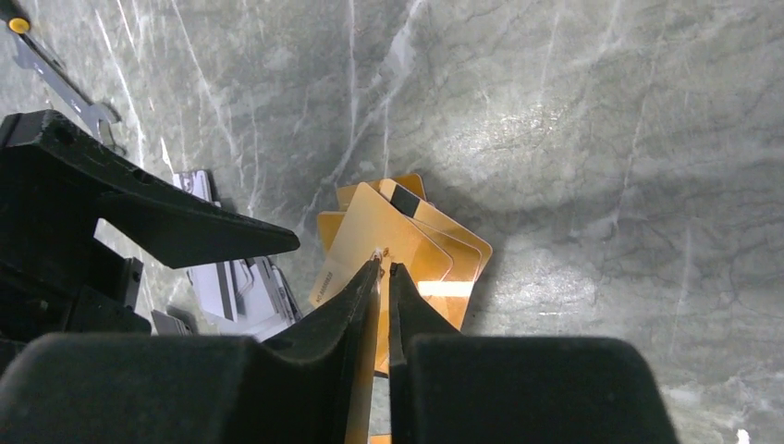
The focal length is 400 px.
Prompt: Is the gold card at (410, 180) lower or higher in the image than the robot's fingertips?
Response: higher

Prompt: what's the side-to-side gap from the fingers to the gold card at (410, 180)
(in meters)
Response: right: 0.010 meters

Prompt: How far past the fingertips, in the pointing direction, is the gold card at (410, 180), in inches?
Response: ~1.9 inches

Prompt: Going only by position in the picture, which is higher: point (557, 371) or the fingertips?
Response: the fingertips

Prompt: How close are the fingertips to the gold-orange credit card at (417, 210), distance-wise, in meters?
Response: ~0.030 meters

